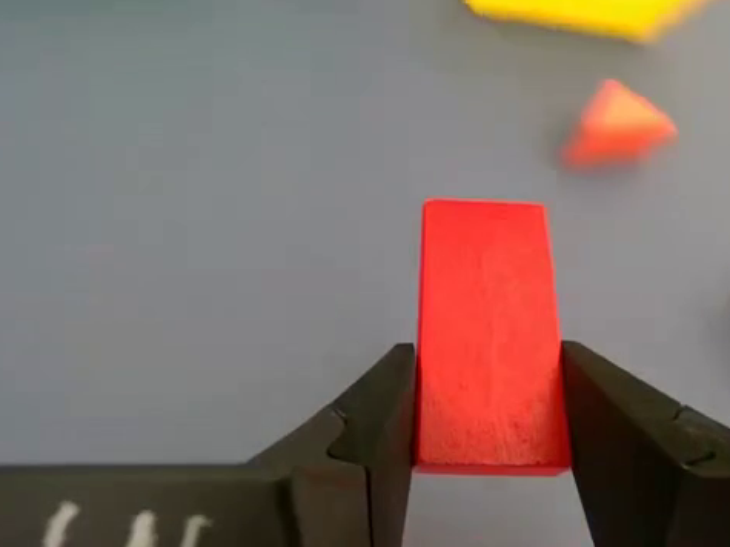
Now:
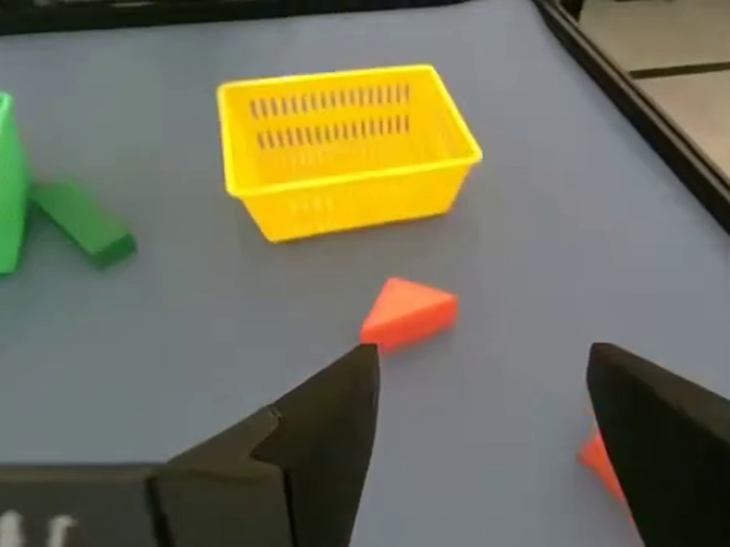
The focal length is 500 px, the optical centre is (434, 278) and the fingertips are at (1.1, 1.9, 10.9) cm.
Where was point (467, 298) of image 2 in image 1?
[680, 128]
